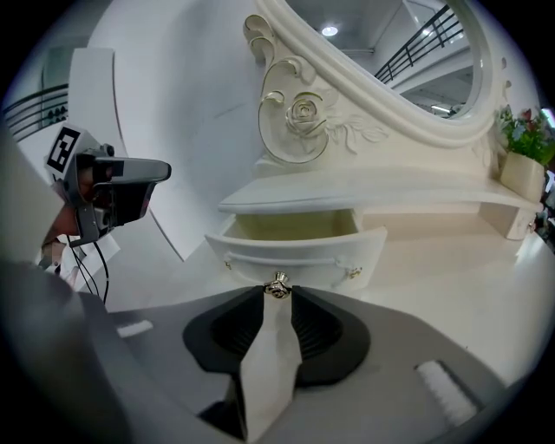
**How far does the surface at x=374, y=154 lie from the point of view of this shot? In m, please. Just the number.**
0.176

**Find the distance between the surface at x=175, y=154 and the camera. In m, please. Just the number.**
0.327

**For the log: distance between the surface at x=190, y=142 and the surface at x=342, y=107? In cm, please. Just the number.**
37.5

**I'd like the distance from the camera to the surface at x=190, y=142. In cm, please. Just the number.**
29.5

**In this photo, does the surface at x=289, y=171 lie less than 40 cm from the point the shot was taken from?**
yes

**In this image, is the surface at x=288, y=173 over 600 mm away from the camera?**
no

